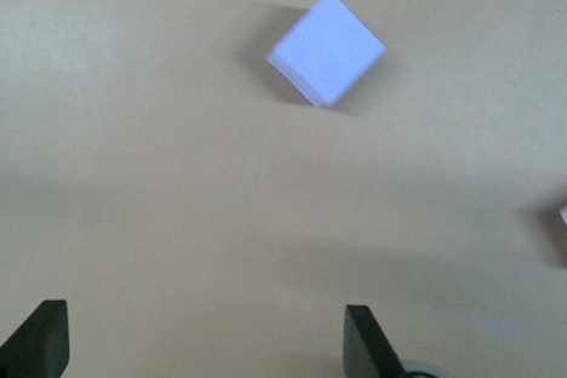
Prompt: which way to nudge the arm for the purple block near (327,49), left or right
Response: Right

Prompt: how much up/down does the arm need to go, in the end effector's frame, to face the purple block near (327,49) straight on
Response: Up by 12.1 centimetres

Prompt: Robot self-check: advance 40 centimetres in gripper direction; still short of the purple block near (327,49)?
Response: No

